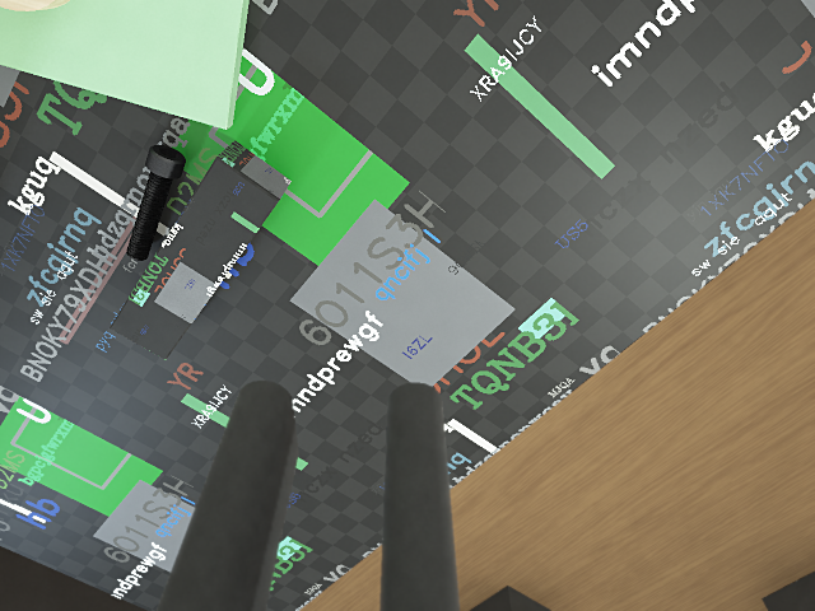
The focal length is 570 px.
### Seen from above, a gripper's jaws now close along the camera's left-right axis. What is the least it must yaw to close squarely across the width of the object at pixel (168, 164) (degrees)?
25

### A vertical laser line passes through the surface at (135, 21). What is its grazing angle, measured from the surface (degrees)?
90

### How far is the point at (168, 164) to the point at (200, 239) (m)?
0.035

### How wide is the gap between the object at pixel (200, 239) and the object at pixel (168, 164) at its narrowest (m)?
0.004

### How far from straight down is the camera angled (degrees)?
30

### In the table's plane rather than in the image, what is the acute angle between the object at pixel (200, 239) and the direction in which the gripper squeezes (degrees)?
53

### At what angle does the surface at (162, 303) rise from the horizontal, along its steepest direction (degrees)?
0

